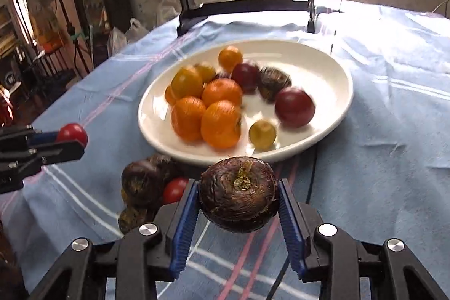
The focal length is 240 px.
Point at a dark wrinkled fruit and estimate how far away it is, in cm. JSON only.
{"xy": [239, 194], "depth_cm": 11.1}
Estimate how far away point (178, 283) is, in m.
0.138
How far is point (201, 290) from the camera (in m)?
0.133
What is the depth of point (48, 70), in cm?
250.5
